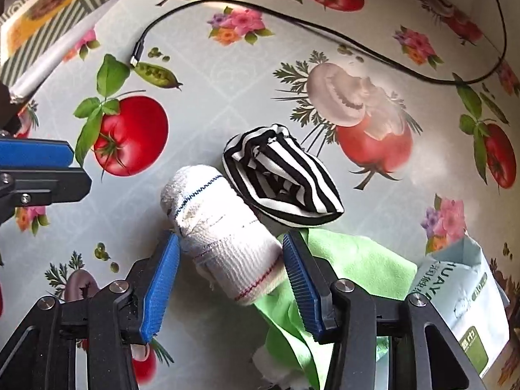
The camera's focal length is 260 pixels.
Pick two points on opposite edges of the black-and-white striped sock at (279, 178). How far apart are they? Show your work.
Actual size: about 7.5 cm
Edges: (236, 135), (324, 223)
Size in pixels = sqrt((324 - 236)^2 + (223 - 135)^2) = 124 px
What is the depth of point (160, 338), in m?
0.145
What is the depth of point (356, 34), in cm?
19.3
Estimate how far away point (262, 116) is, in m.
0.180
